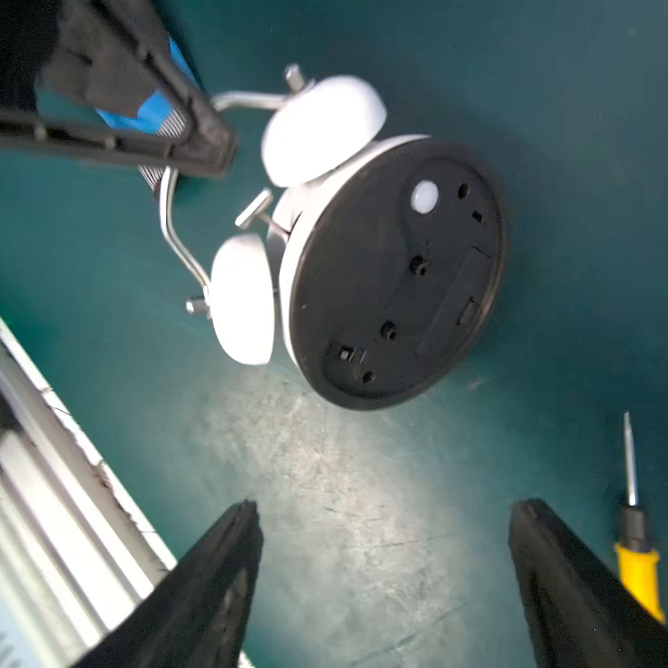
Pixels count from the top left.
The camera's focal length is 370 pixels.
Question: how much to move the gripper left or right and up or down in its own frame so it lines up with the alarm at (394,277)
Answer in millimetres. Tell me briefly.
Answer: You'd move 6 millimeters to the right and 29 millimeters up.

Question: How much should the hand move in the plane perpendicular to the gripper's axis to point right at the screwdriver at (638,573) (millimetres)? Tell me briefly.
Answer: Shift it 134 millimeters to the right and 110 millimeters down.

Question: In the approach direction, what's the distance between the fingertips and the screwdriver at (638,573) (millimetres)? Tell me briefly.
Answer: About 57 millimeters, forward only.

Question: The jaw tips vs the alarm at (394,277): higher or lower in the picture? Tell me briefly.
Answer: The jaw tips are lower in the picture.

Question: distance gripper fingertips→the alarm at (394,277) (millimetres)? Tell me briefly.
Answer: I'd put it at 96 millimeters.

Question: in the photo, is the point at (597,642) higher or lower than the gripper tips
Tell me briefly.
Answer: The point at (597,642) is lower in the photo.

